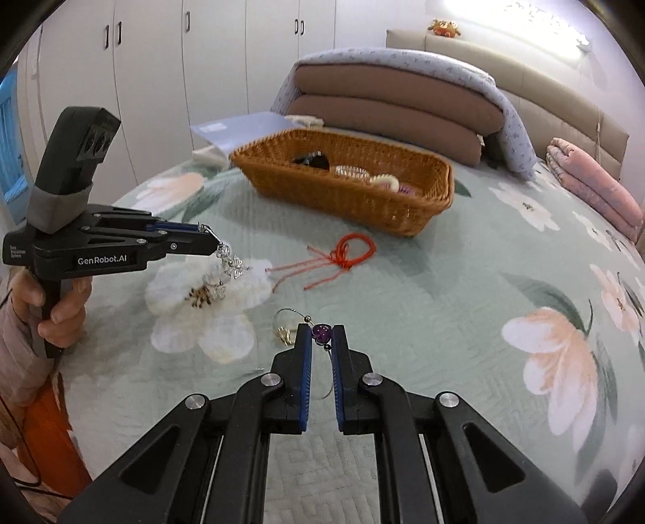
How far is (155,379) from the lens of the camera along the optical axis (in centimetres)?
14.5

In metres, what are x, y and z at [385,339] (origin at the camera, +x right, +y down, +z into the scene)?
(0.050, 0.054, 0.182)

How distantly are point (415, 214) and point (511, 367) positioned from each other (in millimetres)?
175

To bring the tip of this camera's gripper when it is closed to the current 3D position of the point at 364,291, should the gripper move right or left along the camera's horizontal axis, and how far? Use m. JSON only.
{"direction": "right", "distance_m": 0.037}

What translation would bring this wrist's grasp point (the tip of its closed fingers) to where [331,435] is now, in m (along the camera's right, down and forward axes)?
(0.005, 0.068, 0.001)

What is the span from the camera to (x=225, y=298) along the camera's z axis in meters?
0.206

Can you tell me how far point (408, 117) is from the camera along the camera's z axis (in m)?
0.542

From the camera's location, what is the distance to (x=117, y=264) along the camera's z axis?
0.119 metres

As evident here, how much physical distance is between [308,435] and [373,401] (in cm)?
8.9

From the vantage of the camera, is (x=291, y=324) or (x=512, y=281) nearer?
(x=291, y=324)

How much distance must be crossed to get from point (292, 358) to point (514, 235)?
384mm

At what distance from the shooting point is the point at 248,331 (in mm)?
185

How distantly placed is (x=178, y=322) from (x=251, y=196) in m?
0.212

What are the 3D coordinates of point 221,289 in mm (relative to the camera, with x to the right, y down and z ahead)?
(-90, 19, 213)

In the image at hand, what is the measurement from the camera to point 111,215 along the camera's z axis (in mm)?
151

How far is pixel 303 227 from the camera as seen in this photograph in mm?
280

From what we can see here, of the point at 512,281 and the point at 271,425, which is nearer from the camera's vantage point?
the point at 271,425

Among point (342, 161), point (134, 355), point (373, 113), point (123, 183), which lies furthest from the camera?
point (123, 183)

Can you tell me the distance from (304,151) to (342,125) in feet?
1.080

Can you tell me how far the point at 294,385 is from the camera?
3.09 inches

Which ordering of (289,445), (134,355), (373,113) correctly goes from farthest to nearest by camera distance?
(373,113), (134,355), (289,445)

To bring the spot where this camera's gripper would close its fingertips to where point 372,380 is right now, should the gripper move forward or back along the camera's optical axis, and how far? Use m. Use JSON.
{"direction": "back", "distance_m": 0.053}

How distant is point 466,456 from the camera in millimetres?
41

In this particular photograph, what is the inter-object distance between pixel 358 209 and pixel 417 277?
100 millimetres

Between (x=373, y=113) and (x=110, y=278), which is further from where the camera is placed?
(x=373, y=113)

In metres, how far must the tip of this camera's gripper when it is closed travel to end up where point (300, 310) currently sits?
0.074

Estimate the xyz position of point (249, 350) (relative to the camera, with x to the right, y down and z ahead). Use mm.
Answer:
(-54, 61, 173)
